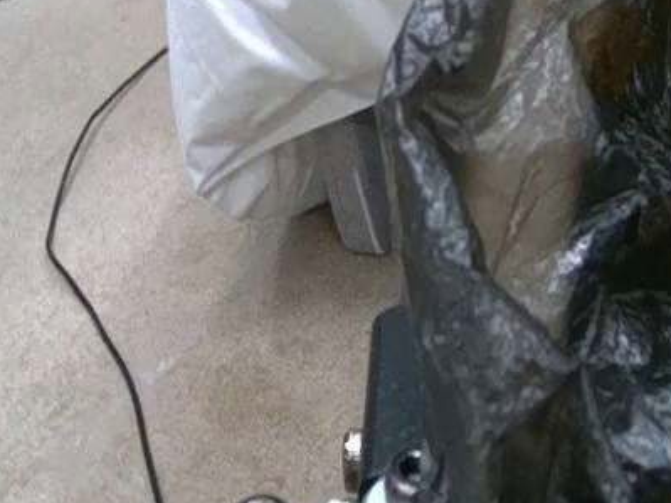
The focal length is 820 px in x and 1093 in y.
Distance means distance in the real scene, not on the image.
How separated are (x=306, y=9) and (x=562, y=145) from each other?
1.832 ft

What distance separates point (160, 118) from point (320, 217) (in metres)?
0.364

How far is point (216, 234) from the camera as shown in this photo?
956 mm

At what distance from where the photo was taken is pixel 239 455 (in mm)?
730

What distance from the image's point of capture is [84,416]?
2.694ft

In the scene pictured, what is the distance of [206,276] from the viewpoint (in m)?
0.910

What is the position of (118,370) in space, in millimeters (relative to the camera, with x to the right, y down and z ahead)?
(-214, 89, 852)

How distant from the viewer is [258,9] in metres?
0.684

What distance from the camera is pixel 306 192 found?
83.8cm

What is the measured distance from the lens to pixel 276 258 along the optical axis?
895 millimetres

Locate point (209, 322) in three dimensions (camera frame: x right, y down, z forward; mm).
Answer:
(-126, 53, 857)

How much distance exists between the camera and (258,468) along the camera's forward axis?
715 millimetres

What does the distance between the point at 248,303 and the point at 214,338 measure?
4.5 cm

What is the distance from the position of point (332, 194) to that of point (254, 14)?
0.620 feet

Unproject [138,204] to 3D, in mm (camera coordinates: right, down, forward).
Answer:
(-240, -45, 1046)

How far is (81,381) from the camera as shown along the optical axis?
2.811 ft
